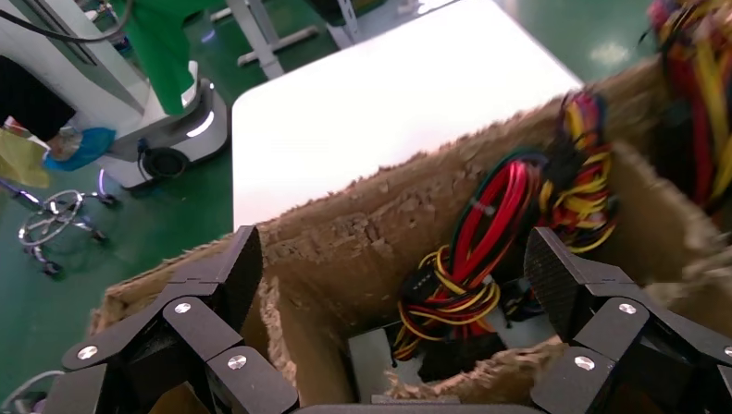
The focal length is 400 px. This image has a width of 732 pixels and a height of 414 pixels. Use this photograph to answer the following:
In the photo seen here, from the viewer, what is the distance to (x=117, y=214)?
1897 millimetres

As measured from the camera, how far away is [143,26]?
112.5 centimetres

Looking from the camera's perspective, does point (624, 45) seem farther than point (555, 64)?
Yes

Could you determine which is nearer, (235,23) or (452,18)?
(452,18)

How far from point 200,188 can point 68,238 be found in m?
0.704

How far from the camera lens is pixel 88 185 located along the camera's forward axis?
2132 millimetres

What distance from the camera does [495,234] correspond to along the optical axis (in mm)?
200

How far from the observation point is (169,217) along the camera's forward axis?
5.796 feet

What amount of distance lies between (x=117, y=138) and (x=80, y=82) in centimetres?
25.0

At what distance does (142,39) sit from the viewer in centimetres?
111.6

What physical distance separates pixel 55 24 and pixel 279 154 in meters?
1.274

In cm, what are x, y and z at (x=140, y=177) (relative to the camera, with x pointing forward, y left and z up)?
(185.7, 104.2, 13.4)

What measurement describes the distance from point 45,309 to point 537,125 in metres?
2.075

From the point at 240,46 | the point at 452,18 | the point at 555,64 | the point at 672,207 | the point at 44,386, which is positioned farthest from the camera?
the point at 240,46

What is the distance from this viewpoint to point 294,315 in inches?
9.72

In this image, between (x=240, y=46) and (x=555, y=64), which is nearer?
(x=555, y=64)

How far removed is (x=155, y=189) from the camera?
1927 mm

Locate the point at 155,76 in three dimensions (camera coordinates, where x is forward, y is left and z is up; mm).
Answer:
(1171, 610, 380)

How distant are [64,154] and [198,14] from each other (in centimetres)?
206.1

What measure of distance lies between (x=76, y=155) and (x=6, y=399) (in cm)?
92.6

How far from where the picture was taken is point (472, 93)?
26.50 inches

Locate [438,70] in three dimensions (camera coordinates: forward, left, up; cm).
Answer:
(73.8, -13.1, 24.8)

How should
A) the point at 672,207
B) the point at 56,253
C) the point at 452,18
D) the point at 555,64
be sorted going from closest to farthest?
the point at 672,207 < the point at 555,64 < the point at 452,18 < the point at 56,253
